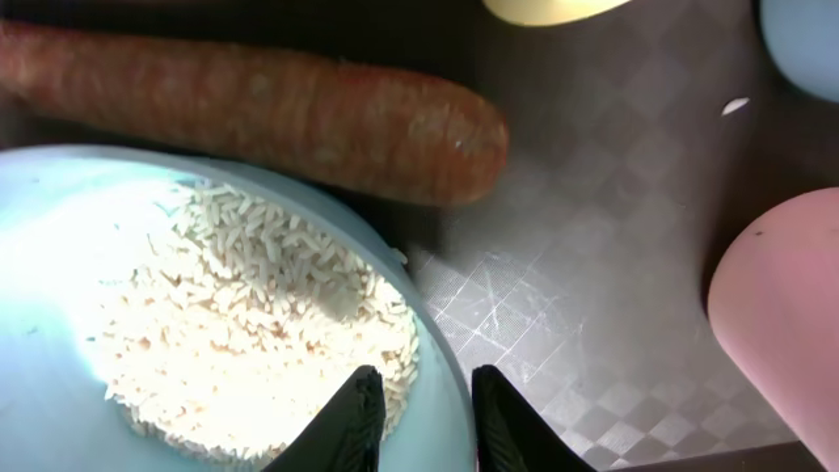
(1) Which half of the frame is the better place to drop a tool that must not touch the rice, left or right?
Solution: Right
(2) If the rice were removed, would the number of items to the left of the gripper, from the camera's view, go down?
Solution: Yes
